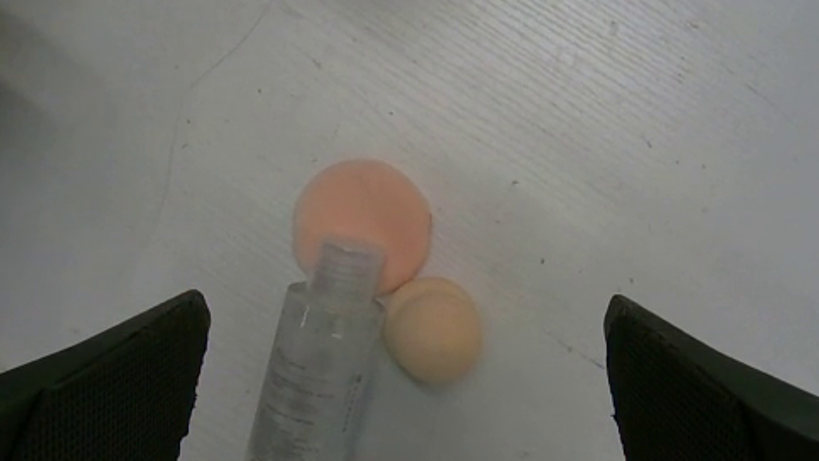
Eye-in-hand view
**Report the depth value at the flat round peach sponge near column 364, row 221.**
It's about 10.9 inches away.

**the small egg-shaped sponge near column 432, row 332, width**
I'd estimate 1.5 inches.

